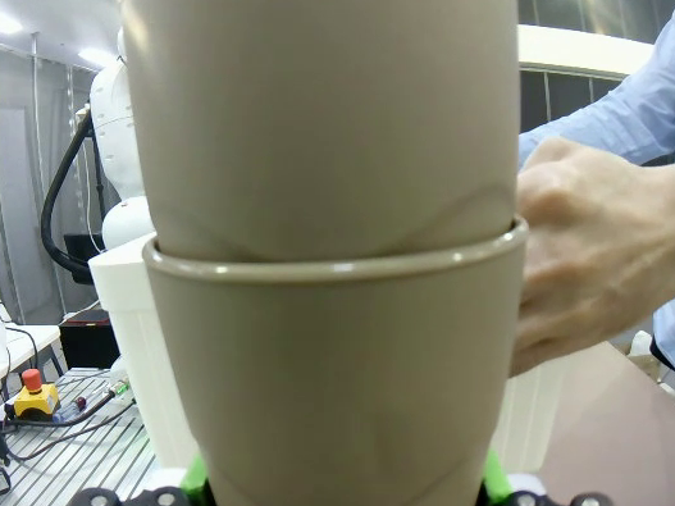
| the surface at (637,500) z distance from camera | 31 cm. |
| front-most of the surface at (50,155), the surface at (260,304) | The surface at (260,304). |
| depth to the surface at (227,367) | 7 cm. |
| the surface at (217,231) range from camera | 7 cm. |
| depth reading for the surface at (232,329) | 7 cm. |
| measured depth of the surface at (24,0) | 253 cm. |
